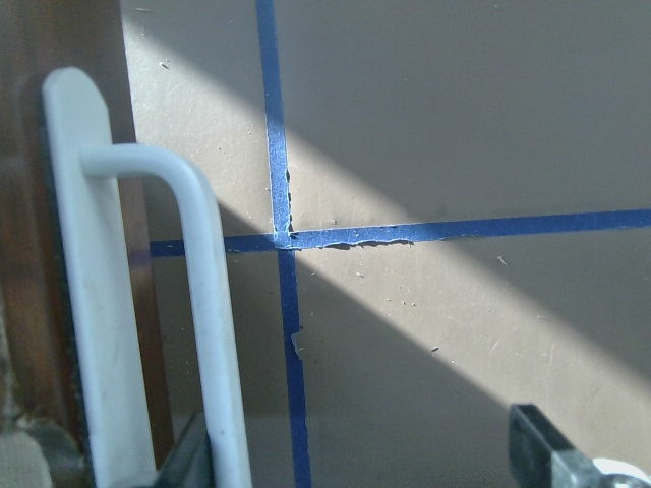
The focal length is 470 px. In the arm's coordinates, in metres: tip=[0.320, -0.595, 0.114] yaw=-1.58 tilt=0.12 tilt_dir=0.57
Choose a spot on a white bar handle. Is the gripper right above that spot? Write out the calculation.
White bar handle: pixel (86, 163)
Where the gripper would land: (363, 343)
Gap right in the picture ≈ -0.070 m
Gap up in the picture ≈ 0.081 m
Picture right, in the arm's axes = (cos(yaw), sin(yaw)) = (cos(-1.58), sin(-1.58)) = (-0.009, -1.000)
Picture up, in the arm's axes = (-sin(yaw), cos(yaw)) = (1.000, -0.009)
Move = gap right × picture right + gap up × picture up = -0.070 × (-0.009, -1.000) + 0.081 × (1.000, -0.009) = (0.082, 0.069) m
New position = tip + move = (0.320, -0.595) + (0.082, 0.069) = (0.402, -0.526) m
Length of the move = √(0.082² + 0.069²) = 0.107 m
Lined up (within 0.02 m)? 0.107 ≥ 0.02, so no
